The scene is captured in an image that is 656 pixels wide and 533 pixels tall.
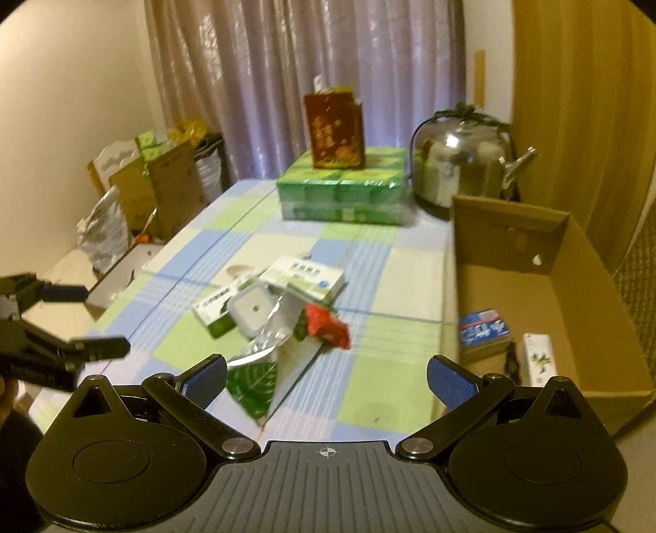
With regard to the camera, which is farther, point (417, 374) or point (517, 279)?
point (517, 279)

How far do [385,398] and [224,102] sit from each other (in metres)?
1.71

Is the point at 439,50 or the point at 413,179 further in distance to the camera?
the point at 439,50

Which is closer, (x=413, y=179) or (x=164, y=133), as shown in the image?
(x=413, y=179)

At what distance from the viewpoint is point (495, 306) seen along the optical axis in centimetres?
41.2

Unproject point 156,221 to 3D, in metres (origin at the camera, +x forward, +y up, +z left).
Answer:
(1.160, 0.264, 0.730)

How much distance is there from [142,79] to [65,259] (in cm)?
121.2

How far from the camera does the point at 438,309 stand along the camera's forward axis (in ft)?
1.39

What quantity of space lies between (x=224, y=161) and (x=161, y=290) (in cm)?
136.2

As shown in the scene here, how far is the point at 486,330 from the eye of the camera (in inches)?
13.45

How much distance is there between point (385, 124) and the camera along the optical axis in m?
1.36

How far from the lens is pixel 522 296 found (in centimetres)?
41.9

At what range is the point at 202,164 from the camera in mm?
1441

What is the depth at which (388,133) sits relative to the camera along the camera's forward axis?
139.5cm

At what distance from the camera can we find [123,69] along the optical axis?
1.23 metres

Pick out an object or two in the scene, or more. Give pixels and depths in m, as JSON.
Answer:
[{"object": "table", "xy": [368, 394], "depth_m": 0.335}, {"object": "shiny steel kettle", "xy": [458, 172], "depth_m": 0.547}, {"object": "dark red gift bag", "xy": [333, 131], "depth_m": 0.554}, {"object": "open brown cardboard box", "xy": [508, 237], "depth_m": 0.429}, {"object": "small white box", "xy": [538, 359], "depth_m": 0.301}]

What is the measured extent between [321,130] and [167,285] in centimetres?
42.5

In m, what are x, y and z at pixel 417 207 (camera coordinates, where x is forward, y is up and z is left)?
(0.658, 0.170, -0.207)
